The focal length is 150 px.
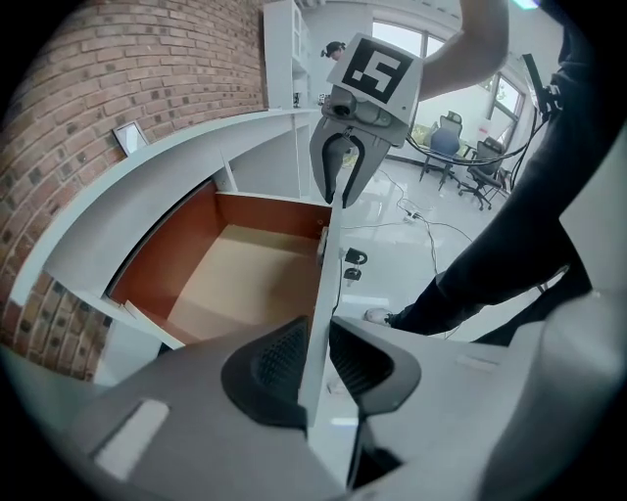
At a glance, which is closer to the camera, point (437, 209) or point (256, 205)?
point (256, 205)

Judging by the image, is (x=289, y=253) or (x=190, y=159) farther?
(x=289, y=253)

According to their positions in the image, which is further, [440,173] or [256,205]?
[440,173]

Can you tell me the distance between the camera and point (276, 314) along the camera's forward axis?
8.39 inches

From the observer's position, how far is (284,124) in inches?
19.09

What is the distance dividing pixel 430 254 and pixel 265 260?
43.23 inches

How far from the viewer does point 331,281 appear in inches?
4.60

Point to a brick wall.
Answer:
(128,69)

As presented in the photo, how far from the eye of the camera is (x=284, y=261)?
279mm

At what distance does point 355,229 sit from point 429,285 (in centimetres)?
69.8

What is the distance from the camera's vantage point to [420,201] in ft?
4.471

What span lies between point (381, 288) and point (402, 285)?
13.3cm

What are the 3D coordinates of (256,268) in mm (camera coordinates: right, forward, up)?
(-110, 262, -42)

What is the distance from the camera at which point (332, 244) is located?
5.36 inches

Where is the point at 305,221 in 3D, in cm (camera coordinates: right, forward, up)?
(-2.1, 28.8, 4.9)

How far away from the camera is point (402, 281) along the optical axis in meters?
0.771

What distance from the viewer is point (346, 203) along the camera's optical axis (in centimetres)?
19.2

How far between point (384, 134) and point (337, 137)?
0.057 meters
